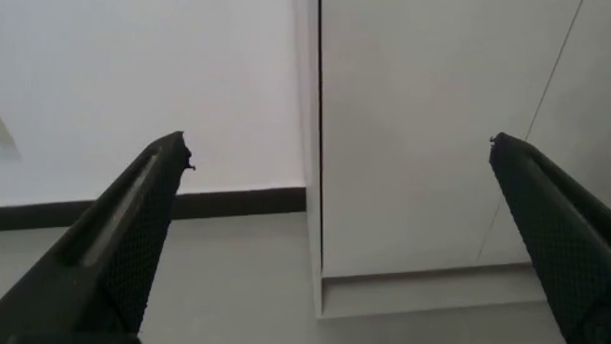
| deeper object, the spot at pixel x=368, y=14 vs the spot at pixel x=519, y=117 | spot at pixel x=519, y=117 |
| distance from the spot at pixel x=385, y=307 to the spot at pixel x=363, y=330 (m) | 0.054 |
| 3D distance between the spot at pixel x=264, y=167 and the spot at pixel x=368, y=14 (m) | 0.489 |
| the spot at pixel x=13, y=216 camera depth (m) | 0.825 |
